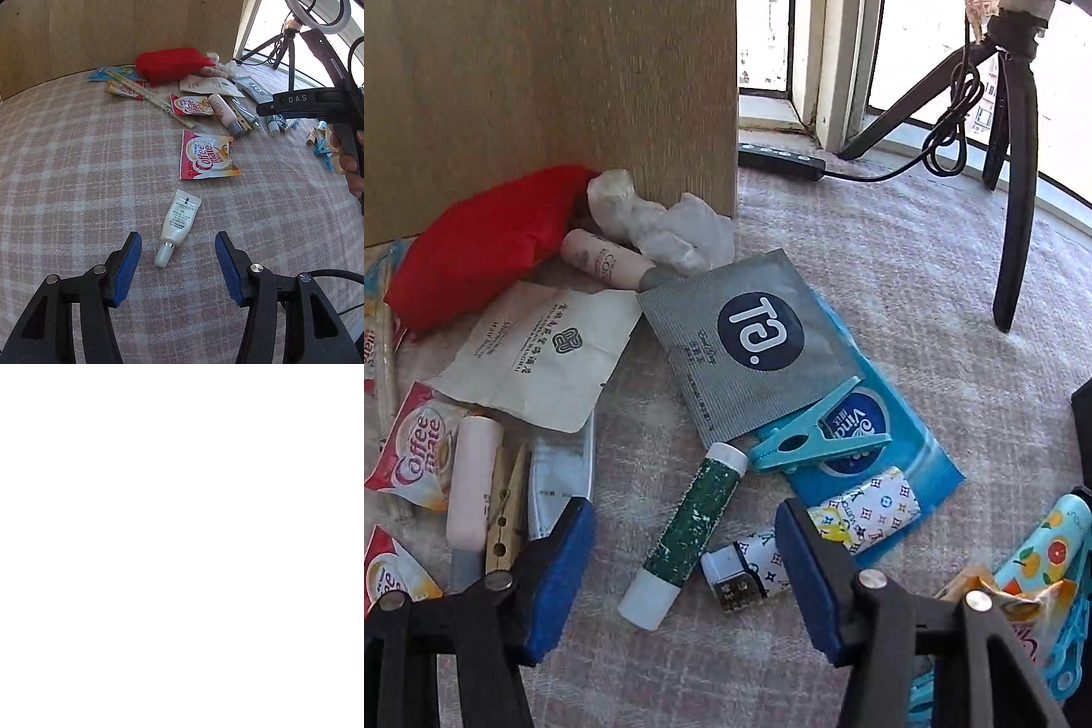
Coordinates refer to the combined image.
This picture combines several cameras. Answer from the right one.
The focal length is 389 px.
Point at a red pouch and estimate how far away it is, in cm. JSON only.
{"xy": [488, 243], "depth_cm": 15.2}
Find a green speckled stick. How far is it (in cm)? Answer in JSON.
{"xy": [687, 537], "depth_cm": 12.3}
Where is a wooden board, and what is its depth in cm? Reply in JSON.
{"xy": [495, 97], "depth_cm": 15.4}
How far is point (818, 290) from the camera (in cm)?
18.1
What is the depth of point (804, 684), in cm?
10.8
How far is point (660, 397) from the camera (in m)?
0.16
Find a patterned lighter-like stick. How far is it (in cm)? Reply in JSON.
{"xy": [873, 512], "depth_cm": 12.3}
